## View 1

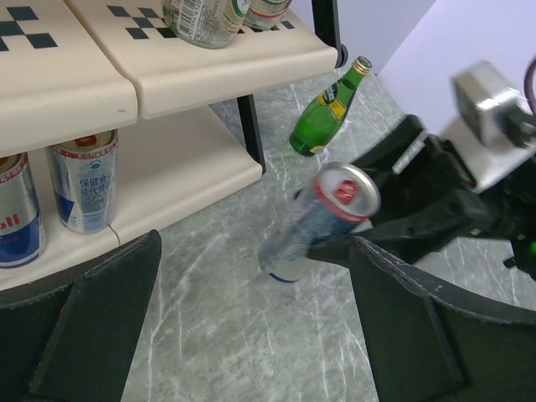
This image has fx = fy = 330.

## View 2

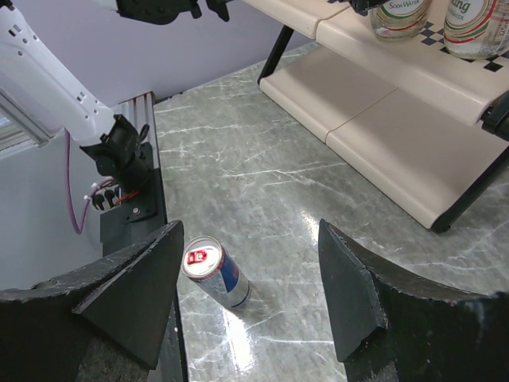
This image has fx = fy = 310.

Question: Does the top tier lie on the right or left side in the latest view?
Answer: Right.

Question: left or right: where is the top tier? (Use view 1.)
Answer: Left.

